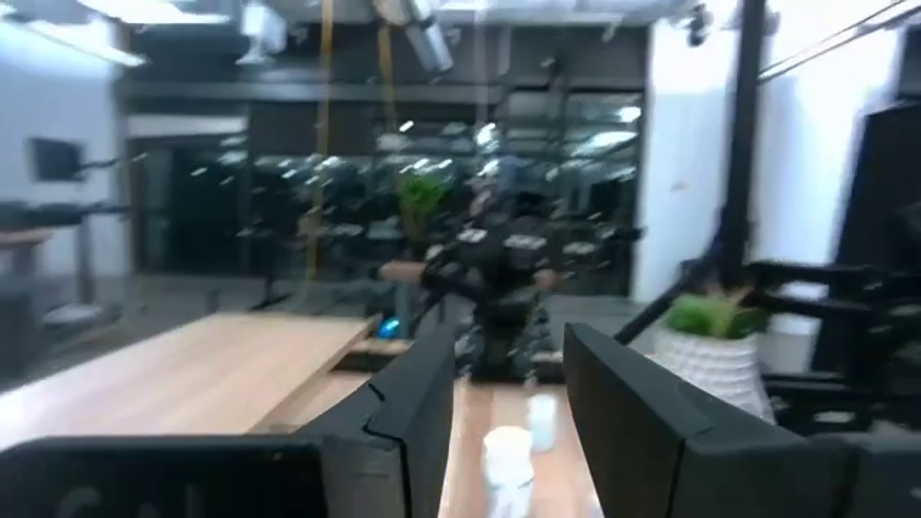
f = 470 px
Give the along-axis distance from the fingertip plane to the bottles at pixel (507, 461). Measure in cm. 22.6 cm
For the tool to point directly at the bottles at pixel (507, 461), does it move up or down in the camera picture? Down
